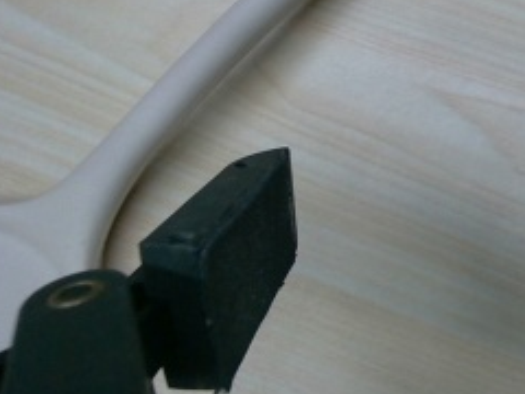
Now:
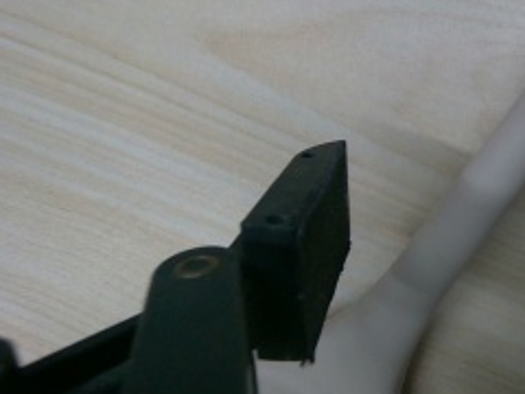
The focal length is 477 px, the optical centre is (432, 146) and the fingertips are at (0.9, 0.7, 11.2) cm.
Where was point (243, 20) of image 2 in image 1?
out of view
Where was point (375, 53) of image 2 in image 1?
[139, 7]
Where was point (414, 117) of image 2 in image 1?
[163, 51]
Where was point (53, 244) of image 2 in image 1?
out of view
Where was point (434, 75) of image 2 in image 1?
[182, 23]
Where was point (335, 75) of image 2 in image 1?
[105, 21]
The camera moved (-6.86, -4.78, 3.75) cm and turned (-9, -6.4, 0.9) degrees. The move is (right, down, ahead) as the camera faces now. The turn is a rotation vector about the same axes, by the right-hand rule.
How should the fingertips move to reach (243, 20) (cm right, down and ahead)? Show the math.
Match in image 1: out of view, so can't triangulate
Estimated depth ≈ 13.2 cm
Right of the camera = (x - centre x) · depth / focal length = (243 - 432) · 13.2 / 477 = -5.2 cm
Down from the camera = (y - centre y) · depth / focal length = (20 - 146) · 13.2 / 477 = -3.5 cm
Offset = (right, down, depth) - fingertips = (-5.2, -3.5, 13.2) - (0.9, 0.7, 11.2) = (-6.1, -4.2, 2.0) cm
Would closing now pinch that exact spot? no
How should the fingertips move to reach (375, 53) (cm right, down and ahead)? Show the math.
Match in image 1: (139, 7)
Lens distortion: small
With the camera's turn undone = (139, 7) rotated by (9, 6.4, -0.9) degrees = (191, -63)
Shift in x = 191 - 375 = -184 px
Pixels from centre = 191 - 432 = -241 px
Depth = (focal length · move right - pixels from centre · move ahead) / shift = (477 · (-6.86) - (-241) · 3.75) / (-184) = (-3272.22 - (-903.75)) / (-184) = -2368.47 / (-184) = 12.9 cm
Right of the camera = (x - centre x) · depth / focal length = (375 - 432) · 12.9 / 477 = -1.5 cm
Down from the camera = (y - centre y) · depth / focal length = (53 - 146) · 12.9 / 477 = -2.5 cm
Offset = (right, down, depth) - fingertips = (-1.5, -2.5, 12.9) - (0.9, 0.7, 11.2) = (-2.4, -3.2, 1.7) cm
Would closing now pinch that exact spot? no
